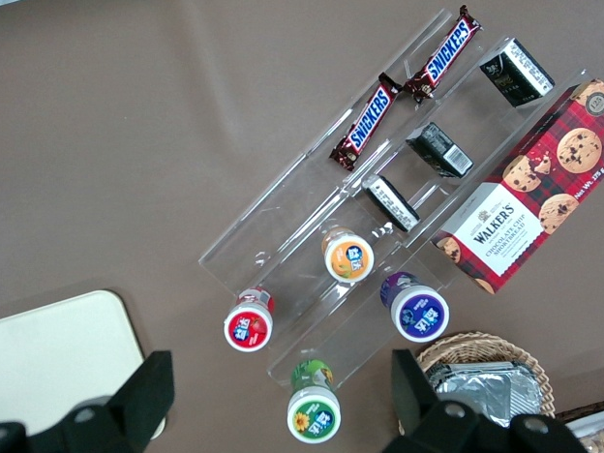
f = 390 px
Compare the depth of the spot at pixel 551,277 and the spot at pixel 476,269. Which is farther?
the spot at pixel 551,277
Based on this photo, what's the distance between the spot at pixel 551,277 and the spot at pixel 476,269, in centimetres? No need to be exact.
28 cm
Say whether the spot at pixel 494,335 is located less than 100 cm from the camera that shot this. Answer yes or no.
yes
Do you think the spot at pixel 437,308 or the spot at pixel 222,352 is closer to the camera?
the spot at pixel 437,308
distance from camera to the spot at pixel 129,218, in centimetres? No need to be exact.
58 cm
